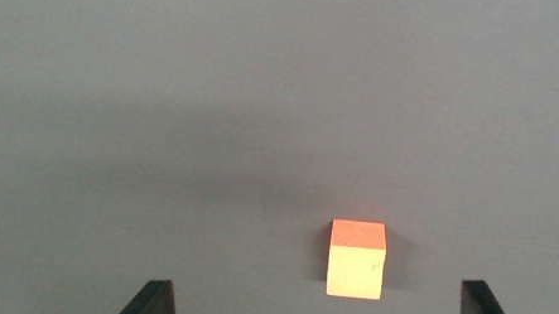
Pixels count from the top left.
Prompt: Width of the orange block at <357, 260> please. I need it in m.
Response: 0.060

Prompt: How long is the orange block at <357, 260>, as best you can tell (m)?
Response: 0.086

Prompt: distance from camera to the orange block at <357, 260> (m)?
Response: 0.527

